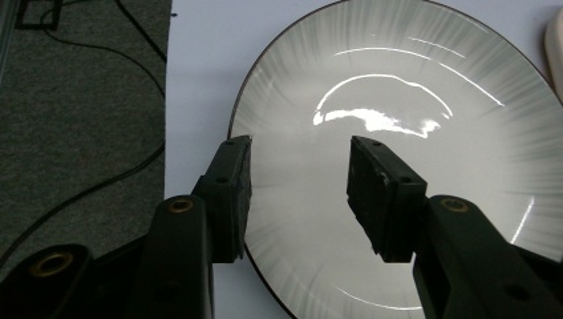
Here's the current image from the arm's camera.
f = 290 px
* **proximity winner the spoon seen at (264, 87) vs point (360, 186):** Can't see any spoon.
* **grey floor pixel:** (72, 120)
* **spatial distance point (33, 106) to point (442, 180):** 98.2 centimeters.
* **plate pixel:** (400, 87)
